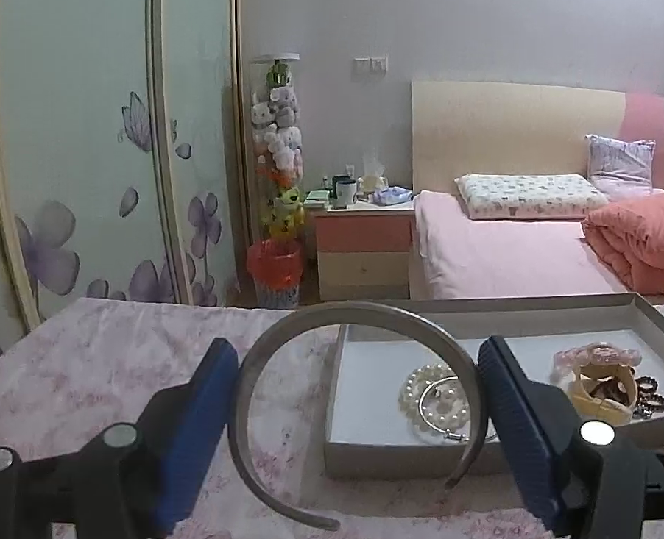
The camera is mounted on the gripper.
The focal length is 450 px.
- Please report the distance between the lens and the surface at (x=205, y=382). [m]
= 0.10
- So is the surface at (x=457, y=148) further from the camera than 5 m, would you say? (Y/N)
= N.
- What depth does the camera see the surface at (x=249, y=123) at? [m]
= 2.22
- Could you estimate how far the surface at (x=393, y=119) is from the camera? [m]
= 2.18
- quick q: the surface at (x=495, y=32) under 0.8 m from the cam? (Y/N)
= N.
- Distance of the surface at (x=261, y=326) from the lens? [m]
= 0.49
